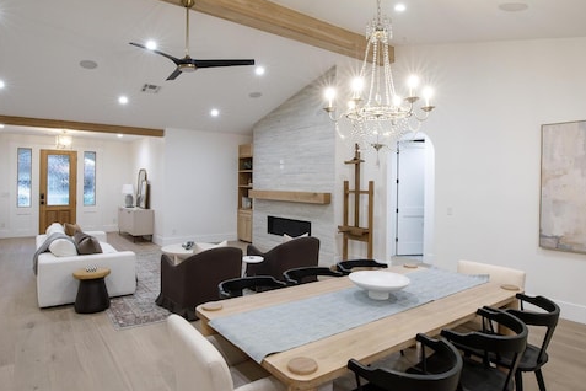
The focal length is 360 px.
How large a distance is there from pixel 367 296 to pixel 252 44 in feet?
14.0

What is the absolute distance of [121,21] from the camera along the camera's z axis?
4.30 m

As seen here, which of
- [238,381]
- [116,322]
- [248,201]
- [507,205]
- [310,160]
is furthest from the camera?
[248,201]

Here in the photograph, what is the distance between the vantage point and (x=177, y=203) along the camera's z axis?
8343 mm

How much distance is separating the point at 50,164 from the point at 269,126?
19.8 feet

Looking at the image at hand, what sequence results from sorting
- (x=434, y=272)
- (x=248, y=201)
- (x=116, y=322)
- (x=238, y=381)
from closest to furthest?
(x=238, y=381) < (x=434, y=272) < (x=116, y=322) < (x=248, y=201)

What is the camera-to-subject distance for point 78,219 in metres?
9.70

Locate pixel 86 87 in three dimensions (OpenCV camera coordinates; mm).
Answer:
(-3426, -1786, 5855)

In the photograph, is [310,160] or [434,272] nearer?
[434,272]

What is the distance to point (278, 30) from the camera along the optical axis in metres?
4.12

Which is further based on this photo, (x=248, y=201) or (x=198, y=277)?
(x=248, y=201)

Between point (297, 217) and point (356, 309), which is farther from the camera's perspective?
point (297, 217)

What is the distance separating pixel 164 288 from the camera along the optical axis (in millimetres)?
4240

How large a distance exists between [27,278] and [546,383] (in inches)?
250

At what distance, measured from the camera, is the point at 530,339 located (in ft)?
11.8

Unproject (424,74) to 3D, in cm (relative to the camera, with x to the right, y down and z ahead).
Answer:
(185, -172, 516)

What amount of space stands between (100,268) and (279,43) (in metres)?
3.96

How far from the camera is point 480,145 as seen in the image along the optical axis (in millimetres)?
4638

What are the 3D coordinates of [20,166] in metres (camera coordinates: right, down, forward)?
(-6.92, -0.74, 8.96)

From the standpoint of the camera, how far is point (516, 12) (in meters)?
3.48

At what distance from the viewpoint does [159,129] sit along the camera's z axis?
26.5ft

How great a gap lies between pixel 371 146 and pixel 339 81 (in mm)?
1297

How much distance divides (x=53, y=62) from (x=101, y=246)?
8.88 feet
